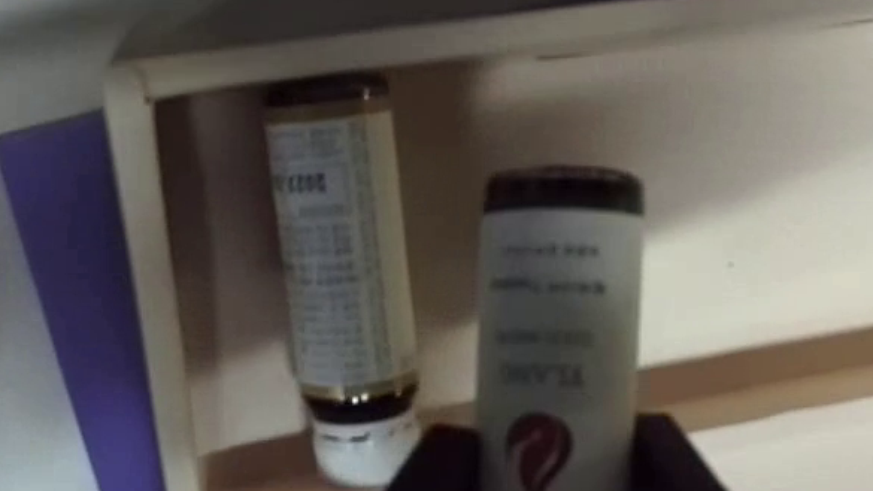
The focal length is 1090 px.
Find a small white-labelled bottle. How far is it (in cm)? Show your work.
Location: (330, 112)
Edges: (323, 76), (369, 485)
Size in the image = sqrt((369 - 323)**2 + (485 - 76)**2) = 412 px
Actual size ~ 8.1 cm
Depth = focal length * actual size / size in the image = 1090 * 8.1 / 412 = 21.4 cm
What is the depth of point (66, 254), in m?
0.218
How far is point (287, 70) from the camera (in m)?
0.195
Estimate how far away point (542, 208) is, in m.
0.160
